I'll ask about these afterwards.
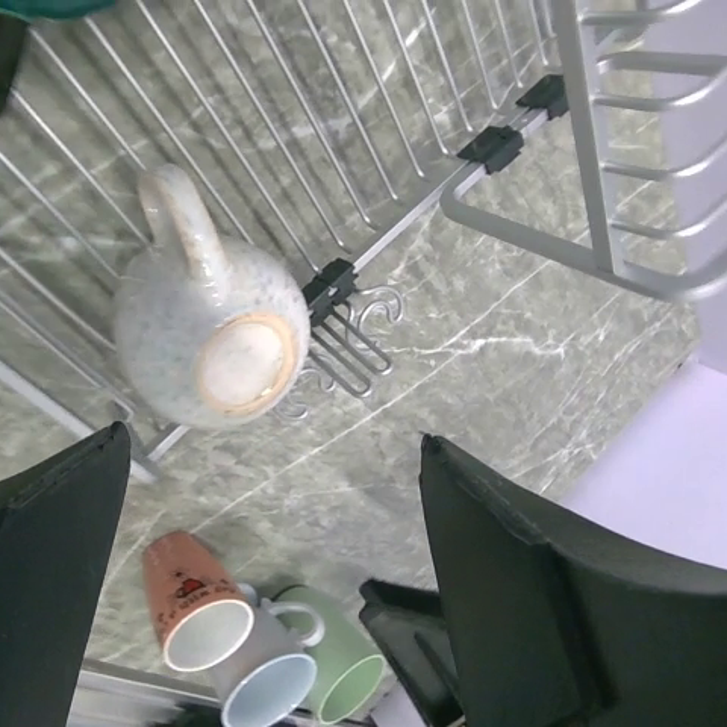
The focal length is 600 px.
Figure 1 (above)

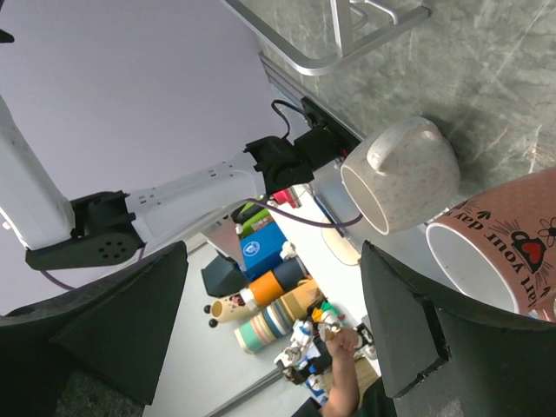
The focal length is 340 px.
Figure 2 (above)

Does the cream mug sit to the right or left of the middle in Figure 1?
Left.
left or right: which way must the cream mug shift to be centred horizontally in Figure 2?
Left.
